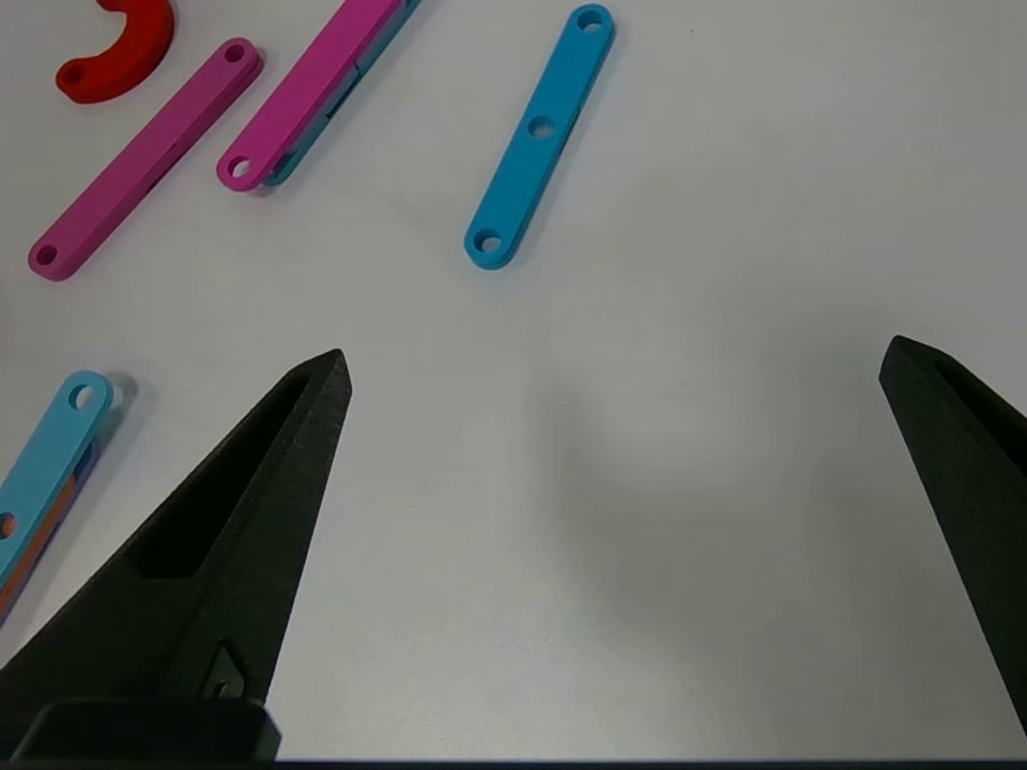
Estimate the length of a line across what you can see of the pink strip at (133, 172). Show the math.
Actual size ≈ 12.6 cm
Endpoints: (39, 274), (253, 45)
Apparent size = √((253 − 39)² + (274 − 45)²) = 313 px
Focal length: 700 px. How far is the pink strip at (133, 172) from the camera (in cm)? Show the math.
Distance from the camera = focal length × actual size ÷ apparent size = 700 × 12.6 ÷ 313 = 28.2 cm
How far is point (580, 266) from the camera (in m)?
0.250
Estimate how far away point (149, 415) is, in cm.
25.5
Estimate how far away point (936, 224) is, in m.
0.237
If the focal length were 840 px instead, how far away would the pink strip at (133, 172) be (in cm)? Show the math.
Distance from the camera = focal length × actual size ÷ apparent size = 840 × 12.6 ÷ 313 = 33.8 cm
